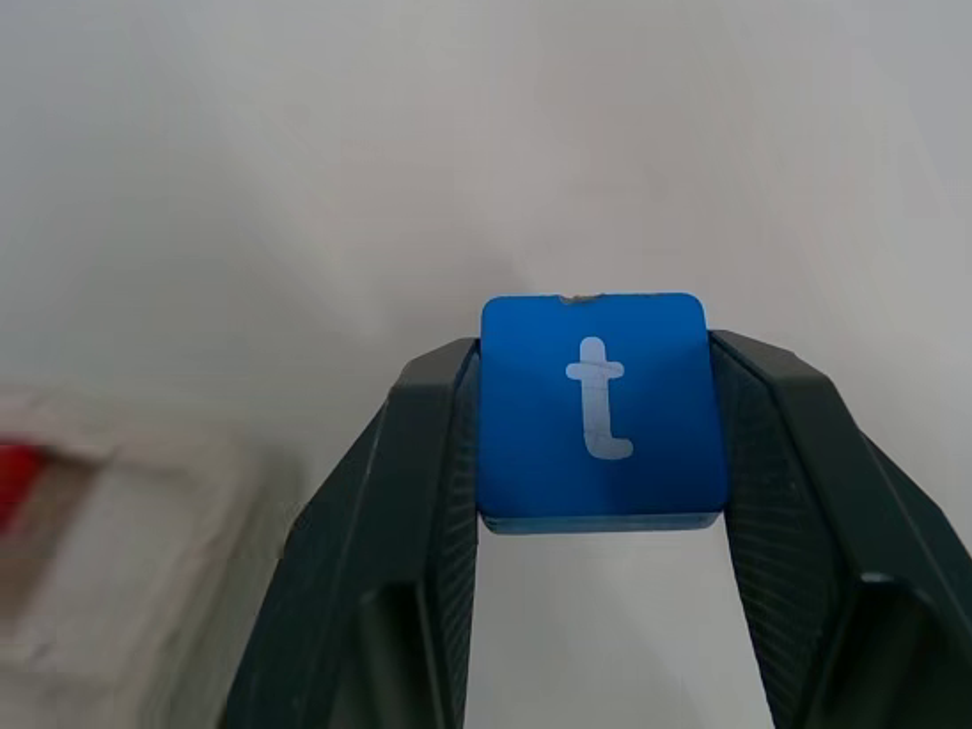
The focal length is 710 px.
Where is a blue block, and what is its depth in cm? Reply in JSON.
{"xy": [600, 426], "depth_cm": 9.1}
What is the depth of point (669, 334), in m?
0.099
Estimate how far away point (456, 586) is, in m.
0.067
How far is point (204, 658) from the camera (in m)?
0.120
